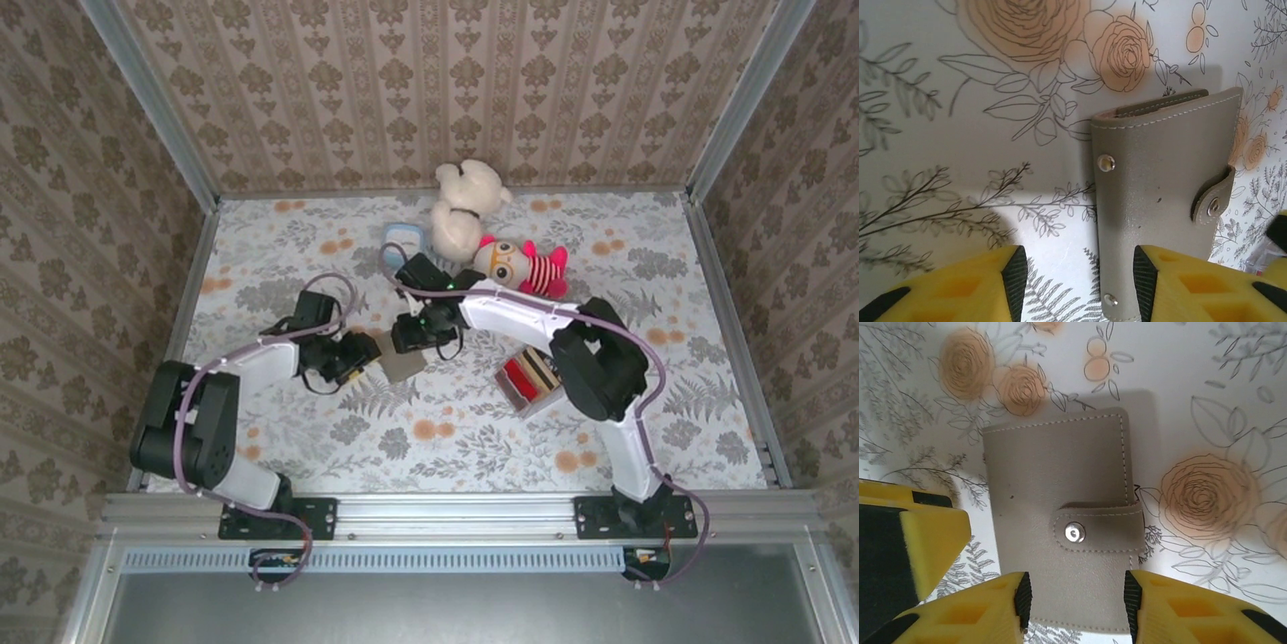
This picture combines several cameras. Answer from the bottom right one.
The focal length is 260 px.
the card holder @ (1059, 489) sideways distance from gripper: 8 mm to the left.
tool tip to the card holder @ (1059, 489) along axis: 42 mm.
